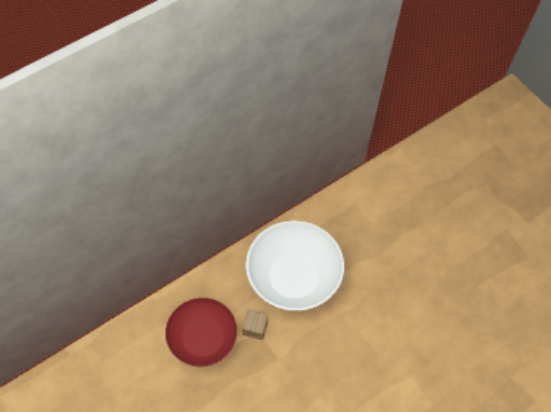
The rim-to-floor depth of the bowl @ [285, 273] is 4.8 cm.
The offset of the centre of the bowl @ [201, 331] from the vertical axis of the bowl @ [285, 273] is 19.7 cm.
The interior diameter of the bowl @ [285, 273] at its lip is 16.1 cm.
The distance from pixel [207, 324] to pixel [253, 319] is 8.6 cm.
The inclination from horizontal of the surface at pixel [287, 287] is 1°.
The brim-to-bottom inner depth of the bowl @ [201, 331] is 2.9 cm.
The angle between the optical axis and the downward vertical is 29°.
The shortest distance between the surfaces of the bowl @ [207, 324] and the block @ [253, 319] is 0.8 cm.
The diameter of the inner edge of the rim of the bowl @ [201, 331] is 11.9 cm.
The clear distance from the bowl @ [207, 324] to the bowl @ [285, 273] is 5.4 cm.
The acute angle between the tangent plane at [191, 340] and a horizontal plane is 1°.
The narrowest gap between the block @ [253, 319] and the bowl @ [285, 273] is 1.8 cm.
